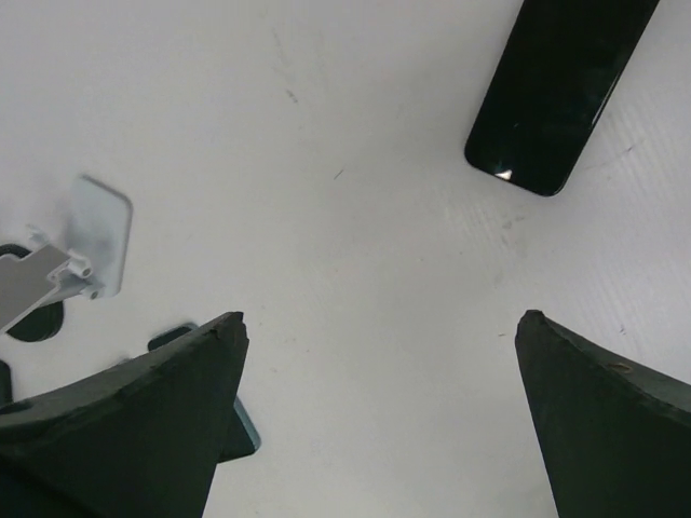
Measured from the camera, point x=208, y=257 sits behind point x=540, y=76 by 15.5 centimetres.
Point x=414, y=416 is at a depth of 39.8 centimetres.
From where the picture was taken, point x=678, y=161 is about 27.1 centimetres away.
